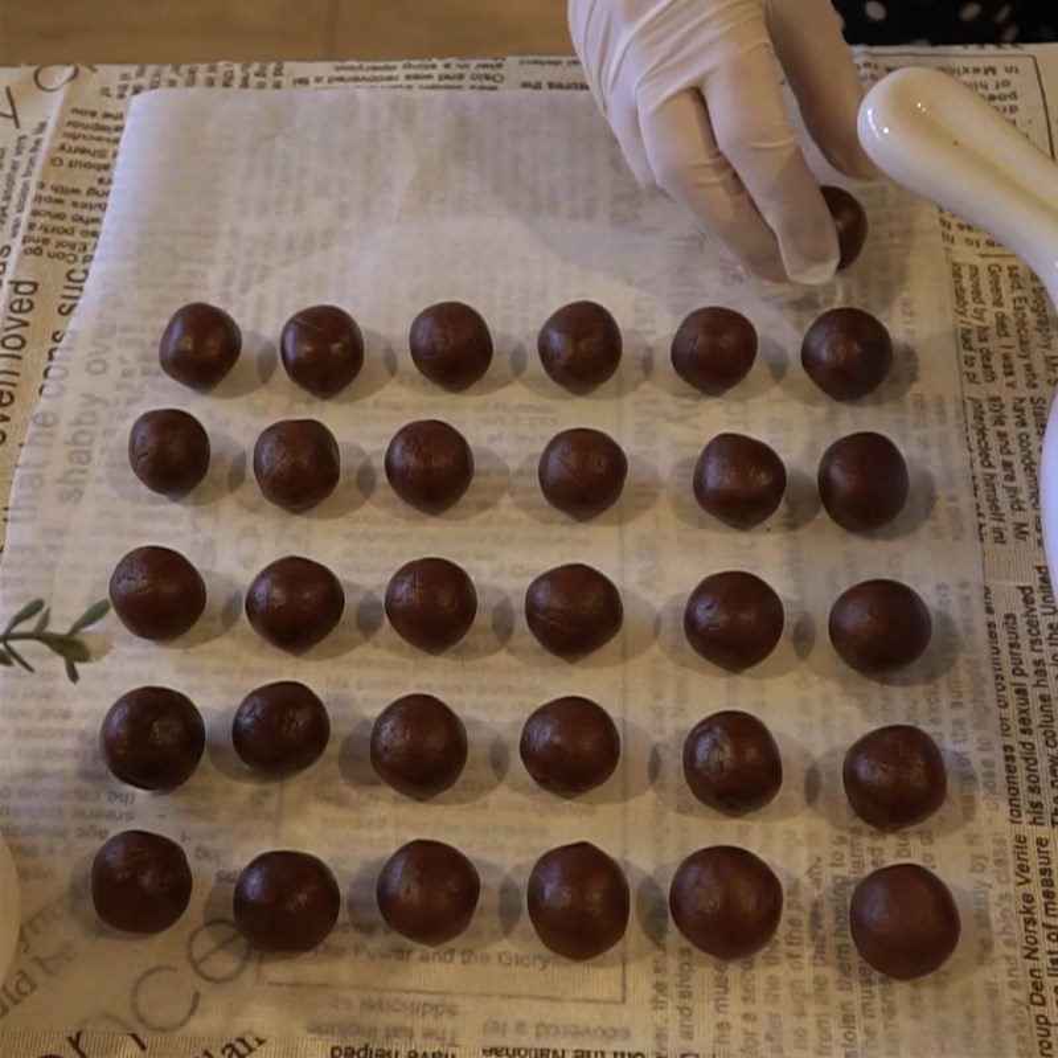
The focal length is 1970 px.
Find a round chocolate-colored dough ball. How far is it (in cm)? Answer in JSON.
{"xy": [578, 901], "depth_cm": 45.9}
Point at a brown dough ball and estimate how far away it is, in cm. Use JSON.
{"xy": [903, 921], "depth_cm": 45.3}
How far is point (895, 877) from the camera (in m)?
0.462
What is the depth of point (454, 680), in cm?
50.4
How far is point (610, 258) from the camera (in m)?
0.565
